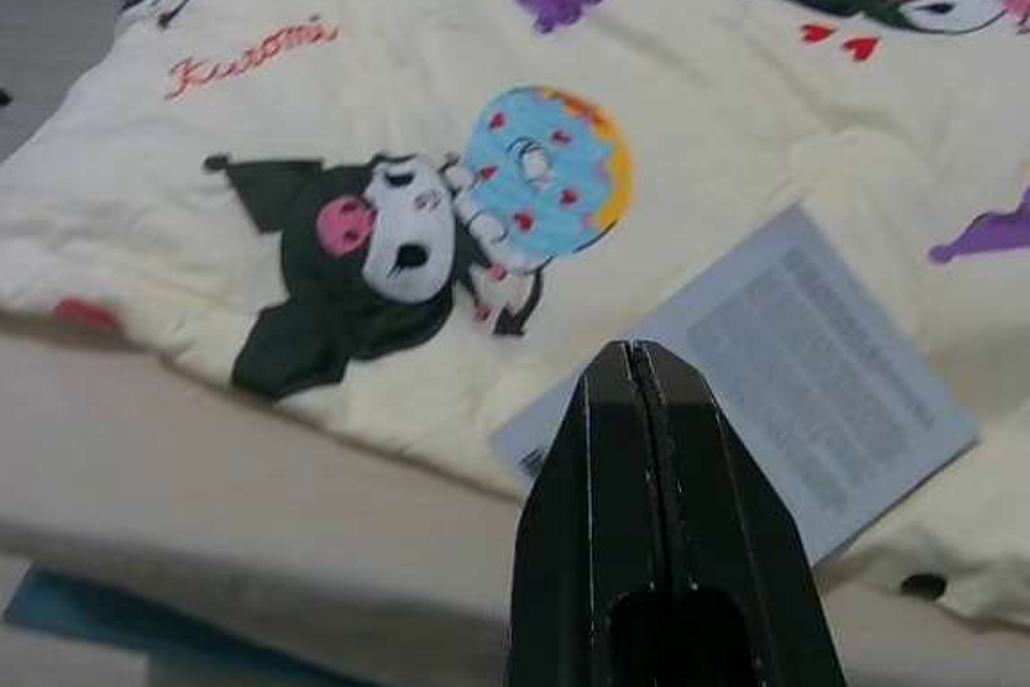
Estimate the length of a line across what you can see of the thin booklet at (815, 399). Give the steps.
True span ≈ 14.0 cm
Edges: (708, 268), (897, 500)
Span in the image = √((897 - 708)² + (500 - 268)²) = 299 px
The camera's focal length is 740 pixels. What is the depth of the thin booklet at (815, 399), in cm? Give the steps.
Distance = focal length · true span / span in the image = 740 · 14.0 / 299 = 34.6 cm
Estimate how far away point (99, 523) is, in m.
0.439
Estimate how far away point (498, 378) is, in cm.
42.0
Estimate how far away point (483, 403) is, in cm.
41.4
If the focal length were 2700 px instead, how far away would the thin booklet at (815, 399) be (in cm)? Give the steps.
Distance = focal length · true span / span in the image = 2700 · 14.0 / 299 = 126.4 cm
